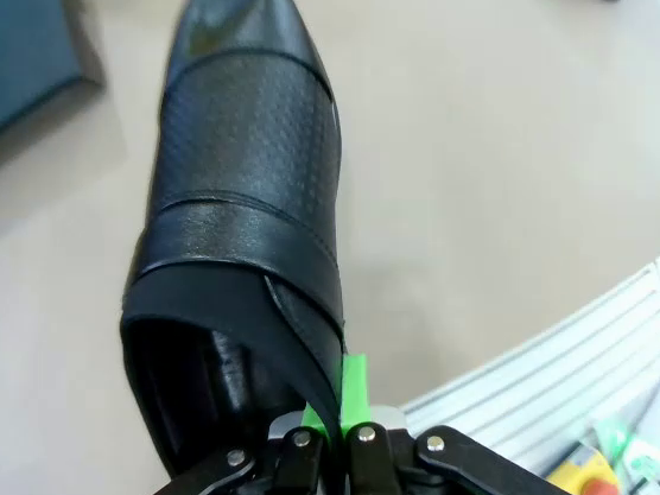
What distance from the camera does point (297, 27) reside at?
15.3 cm

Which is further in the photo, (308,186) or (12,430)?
(12,430)

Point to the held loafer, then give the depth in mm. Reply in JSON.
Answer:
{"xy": [243, 234], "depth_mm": 114}

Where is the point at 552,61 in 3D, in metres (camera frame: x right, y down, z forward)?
(0.219, -0.187, 0.359)

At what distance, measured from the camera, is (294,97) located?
0.14 metres

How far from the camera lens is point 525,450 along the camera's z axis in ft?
1.48

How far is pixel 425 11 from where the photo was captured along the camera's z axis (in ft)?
1.18

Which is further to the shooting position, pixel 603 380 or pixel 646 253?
pixel 603 380

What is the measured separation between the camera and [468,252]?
1.112 feet

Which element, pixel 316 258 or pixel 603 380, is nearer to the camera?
pixel 316 258

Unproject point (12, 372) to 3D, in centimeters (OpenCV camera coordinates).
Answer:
(-30.3, 11.5, 31.7)

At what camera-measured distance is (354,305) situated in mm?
332

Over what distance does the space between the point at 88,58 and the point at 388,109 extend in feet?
0.90

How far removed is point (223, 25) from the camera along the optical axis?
151 millimetres

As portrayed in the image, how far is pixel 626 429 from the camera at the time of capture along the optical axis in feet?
1.45

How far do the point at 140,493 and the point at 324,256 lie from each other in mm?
325

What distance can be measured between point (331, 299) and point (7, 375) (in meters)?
0.38

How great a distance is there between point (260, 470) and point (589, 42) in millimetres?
484
